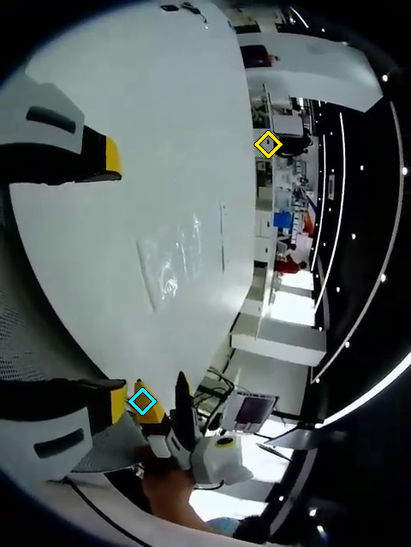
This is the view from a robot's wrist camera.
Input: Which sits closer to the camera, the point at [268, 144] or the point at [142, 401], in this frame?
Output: point at [142, 401]
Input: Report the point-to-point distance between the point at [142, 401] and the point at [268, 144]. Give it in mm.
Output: 2773
